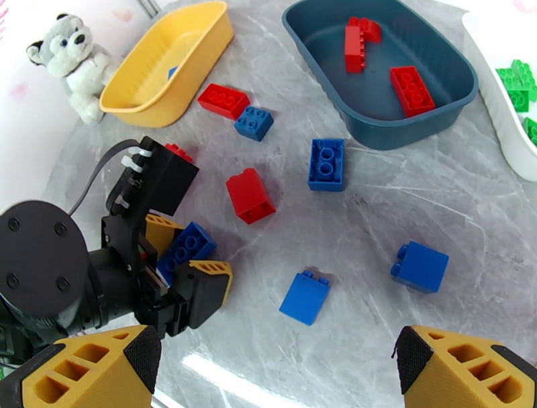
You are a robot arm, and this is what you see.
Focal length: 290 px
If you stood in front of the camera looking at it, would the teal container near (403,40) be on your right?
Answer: no
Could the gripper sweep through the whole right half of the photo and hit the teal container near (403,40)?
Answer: yes
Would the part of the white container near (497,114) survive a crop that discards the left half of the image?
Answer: yes
